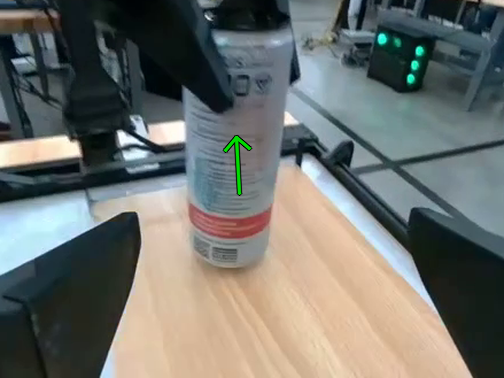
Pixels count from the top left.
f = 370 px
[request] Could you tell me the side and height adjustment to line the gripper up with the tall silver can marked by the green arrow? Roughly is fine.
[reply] Left by 0.01 m / up by 0.00 m.
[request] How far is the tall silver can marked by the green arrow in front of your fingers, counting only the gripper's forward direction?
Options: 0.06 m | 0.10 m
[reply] 0.10 m
